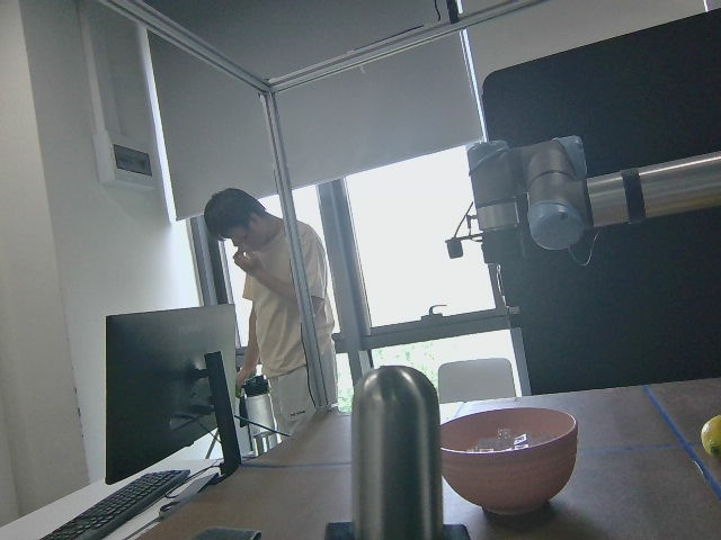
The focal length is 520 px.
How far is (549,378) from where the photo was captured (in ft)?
7.10

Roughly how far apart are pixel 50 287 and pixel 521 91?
2196 millimetres

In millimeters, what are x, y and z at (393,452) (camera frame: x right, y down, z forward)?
(8, 43, 126)

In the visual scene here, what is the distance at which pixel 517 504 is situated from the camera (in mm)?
626

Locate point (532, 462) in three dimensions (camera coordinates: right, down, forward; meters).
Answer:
(0.199, 0.222, 0.610)

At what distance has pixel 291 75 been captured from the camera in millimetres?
1427

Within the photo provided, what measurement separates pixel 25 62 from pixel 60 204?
64.7 cm

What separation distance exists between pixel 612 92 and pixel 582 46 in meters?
0.23

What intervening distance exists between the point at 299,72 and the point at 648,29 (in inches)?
60.67

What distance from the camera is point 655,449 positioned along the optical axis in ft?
2.56

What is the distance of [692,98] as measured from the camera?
2.04 metres

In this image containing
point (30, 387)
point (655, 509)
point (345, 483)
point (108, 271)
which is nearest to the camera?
point (655, 509)

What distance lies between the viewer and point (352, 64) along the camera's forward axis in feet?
4.53

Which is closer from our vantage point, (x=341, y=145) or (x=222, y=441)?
(x=222, y=441)

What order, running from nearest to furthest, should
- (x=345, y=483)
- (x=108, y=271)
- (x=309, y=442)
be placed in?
(x=345, y=483) < (x=309, y=442) < (x=108, y=271)

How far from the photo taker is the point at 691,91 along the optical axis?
203.8 centimetres

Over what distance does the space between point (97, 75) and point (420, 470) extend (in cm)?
305.4

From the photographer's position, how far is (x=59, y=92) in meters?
2.44

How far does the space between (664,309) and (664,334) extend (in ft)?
0.32

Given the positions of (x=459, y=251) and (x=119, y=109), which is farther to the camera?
(x=119, y=109)

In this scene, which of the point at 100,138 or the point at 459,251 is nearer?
the point at 459,251

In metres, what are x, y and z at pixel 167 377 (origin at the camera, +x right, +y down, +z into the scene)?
(-0.430, 0.232, 1.164)

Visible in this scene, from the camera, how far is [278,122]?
1.48m
